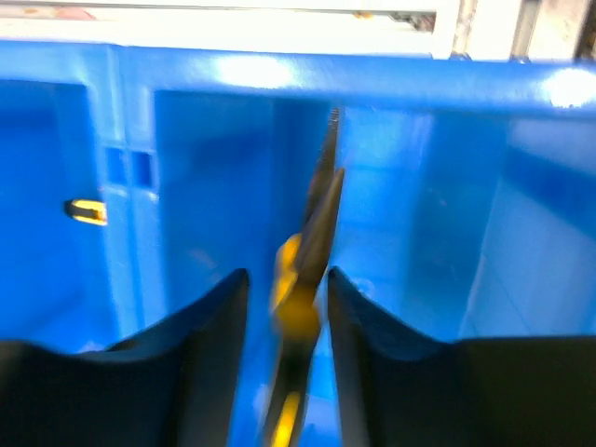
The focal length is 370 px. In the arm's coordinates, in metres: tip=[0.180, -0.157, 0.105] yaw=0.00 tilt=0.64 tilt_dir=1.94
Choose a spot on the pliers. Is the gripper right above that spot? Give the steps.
Pliers: at (303, 258)
Where the gripper would land: (286, 273)
Gap right in the image ≈ 0.006 m
Gap up in the image ≈ 0.007 m
Image right, in the arm's axes = (cos(yaw), sin(yaw)) = (cos(0.00), sin(0.00)) = (1.000, 0.000)
Image up, in the arm's axes = (-sin(yaw), cos(yaw)) = (0.000, 1.000)
Move = gap right · image right + gap up · image up = 0.006 · (1.000, 0.000) + 0.007 · (0.000, 1.000) = (0.006, 0.007) m
Goal = tip + move = (0.180, -0.157) + (0.006, 0.007) = (0.186, -0.150) m
Distance to move = √(0.006² + 0.007²) = 0.009 m
Lined up (within 0.02 m)? 0.009 < 0.02, so yes
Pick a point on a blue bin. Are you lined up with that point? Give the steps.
Blue bin: at (467, 233)
Where the gripper would land: (286, 273)
Gap right in the image ≈ 0.080 m
Gap up in the image ≈ -0.002 m
Image right, in the arm's axes = (cos(yaw), sin(yaw)) = (cos(0.00), sin(0.00)) = (1.000, 0.000)
Image up, in the arm's axes = (-sin(yaw), cos(yaw)) = (0.000, 1.000)
Move = gap right · image right + gap up · image up = 0.080 · (1.000, 0.000) + (-0.002) · (0.000, 1.000) = (0.080, -0.002) m
Goal = tip + move = (0.180, -0.157) + (0.080, -0.002) = (0.260, -0.159) m
Distance to move = √(0.080² + (-0.002)²) = 0.080 m
Lined up (within 0.02 m)? 0.080 ≥ 0.02, so no
